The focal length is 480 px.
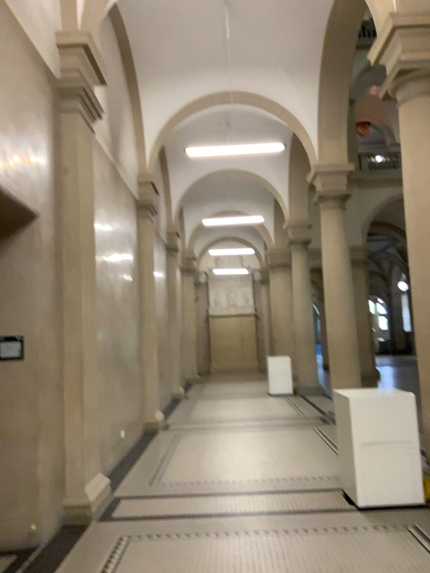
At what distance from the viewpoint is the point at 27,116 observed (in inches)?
156

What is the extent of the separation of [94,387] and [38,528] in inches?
54.0

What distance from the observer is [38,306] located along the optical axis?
409 centimetres

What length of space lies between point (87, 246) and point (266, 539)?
313 cm

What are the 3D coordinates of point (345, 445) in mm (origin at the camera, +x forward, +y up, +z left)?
(4461, -1494, -1200)

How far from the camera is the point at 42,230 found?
4180mm

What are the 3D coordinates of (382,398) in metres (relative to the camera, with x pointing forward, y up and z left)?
(4.43, -1.05, -1.54)

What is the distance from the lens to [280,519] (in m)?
4.05

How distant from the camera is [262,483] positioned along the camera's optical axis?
15.7 ft

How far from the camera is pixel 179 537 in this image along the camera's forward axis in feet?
12.5

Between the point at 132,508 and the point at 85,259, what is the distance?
240 cm

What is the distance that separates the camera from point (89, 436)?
473 centimetres

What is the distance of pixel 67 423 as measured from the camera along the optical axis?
4.47m

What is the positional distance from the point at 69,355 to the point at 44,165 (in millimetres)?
1765

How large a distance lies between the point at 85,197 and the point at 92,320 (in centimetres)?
127

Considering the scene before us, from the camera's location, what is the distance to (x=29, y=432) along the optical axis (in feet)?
12.9

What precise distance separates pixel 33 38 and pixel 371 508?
16.5 feet

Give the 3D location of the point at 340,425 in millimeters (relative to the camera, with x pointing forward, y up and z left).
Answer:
(4508, -1320, -1170)
